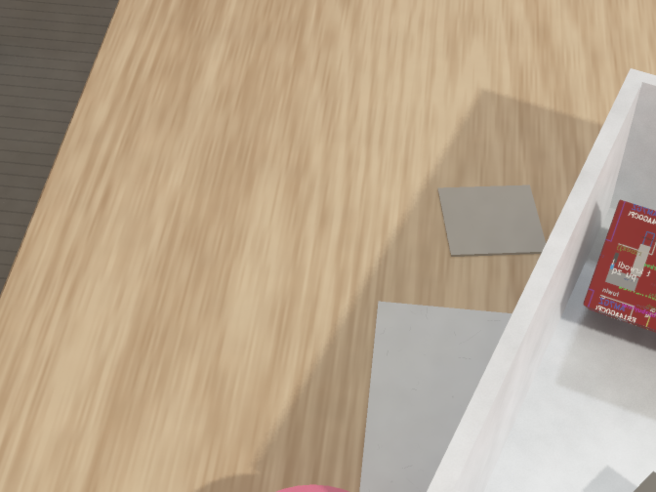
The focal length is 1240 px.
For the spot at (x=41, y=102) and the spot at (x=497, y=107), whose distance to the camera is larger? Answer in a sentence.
Ranking the spot at (x=41, y=102) and the spot at (x=497, y=107) by depth, the farther comes out as the spot at (x=41, y=102).
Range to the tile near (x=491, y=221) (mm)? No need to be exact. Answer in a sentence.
Along the camera's viewing axis, the tile near (x=491, y=221) is 910 millimetres out.
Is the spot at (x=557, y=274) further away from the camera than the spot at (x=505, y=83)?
no
